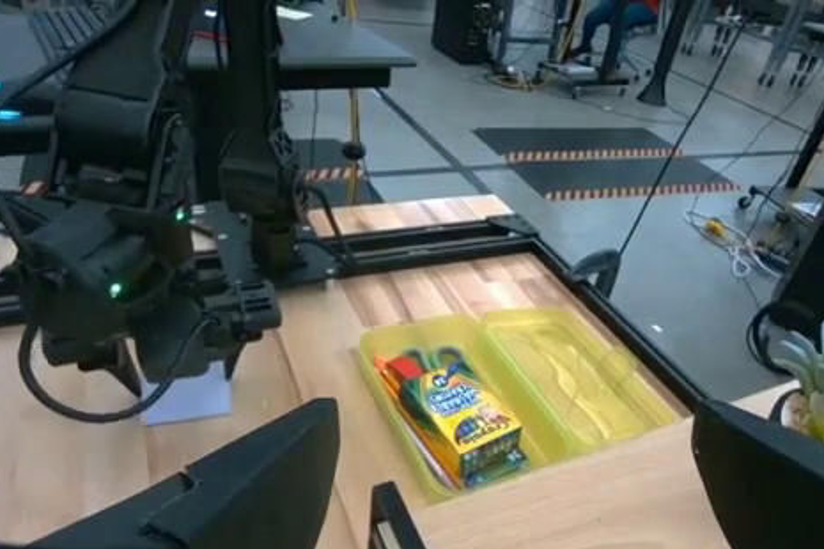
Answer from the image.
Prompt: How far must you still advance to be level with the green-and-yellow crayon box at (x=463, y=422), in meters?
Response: 0.359 meters

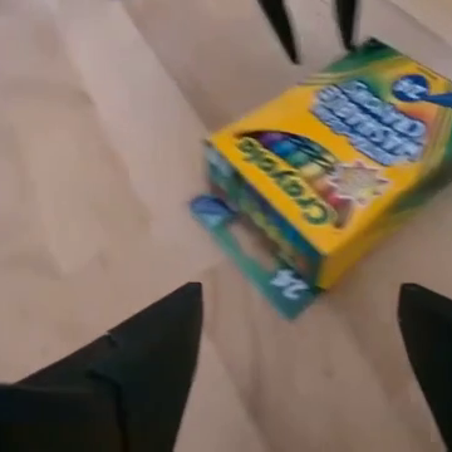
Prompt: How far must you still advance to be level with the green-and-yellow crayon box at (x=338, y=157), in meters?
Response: 0.074 meters

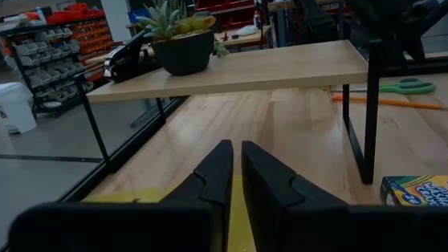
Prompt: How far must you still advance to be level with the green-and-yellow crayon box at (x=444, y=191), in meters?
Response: 0.131 meters

